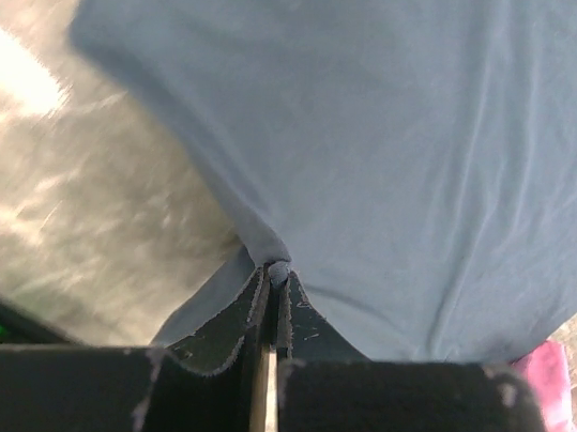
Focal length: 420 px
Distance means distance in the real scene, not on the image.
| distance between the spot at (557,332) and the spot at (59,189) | 0.630 m |
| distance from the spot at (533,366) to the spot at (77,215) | 0.569 m |
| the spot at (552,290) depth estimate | 0.516 m |
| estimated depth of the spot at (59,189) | 0.269 m |
